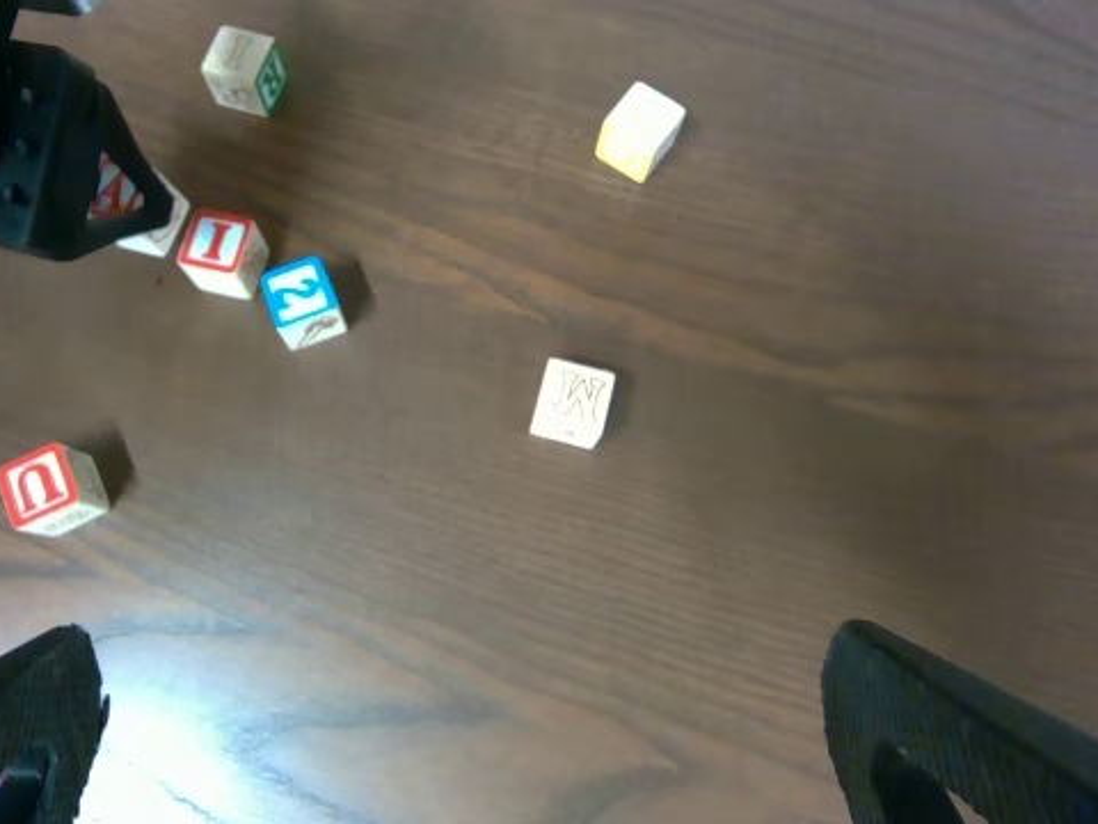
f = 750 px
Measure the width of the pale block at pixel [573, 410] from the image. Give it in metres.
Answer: 0.030 m
